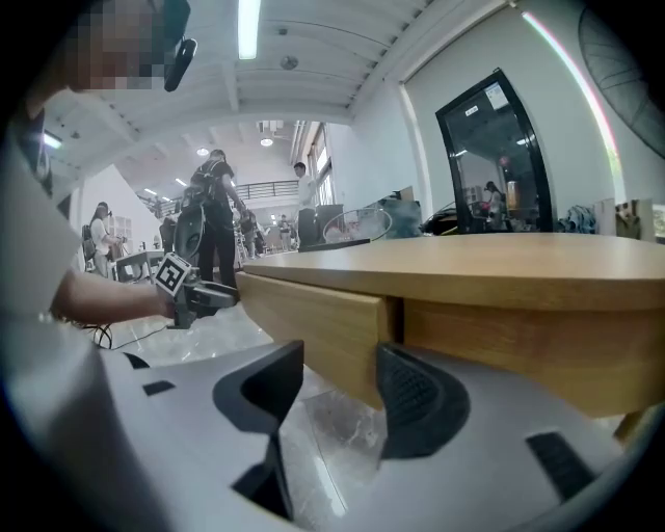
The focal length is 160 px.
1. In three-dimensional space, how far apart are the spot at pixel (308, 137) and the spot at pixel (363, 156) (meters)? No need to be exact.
4.5
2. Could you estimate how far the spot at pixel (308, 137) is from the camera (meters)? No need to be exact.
5.2
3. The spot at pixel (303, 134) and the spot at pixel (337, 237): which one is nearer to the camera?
spot at pixel (337, 237)
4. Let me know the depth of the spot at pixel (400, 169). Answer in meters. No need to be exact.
1.7
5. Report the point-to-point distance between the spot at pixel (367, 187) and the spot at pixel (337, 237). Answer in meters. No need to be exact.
1.0
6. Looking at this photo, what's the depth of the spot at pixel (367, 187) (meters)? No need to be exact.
2.4
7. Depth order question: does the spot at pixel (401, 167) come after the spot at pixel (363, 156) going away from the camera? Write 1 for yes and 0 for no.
0
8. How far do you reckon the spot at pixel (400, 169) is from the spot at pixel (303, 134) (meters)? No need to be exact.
5.7
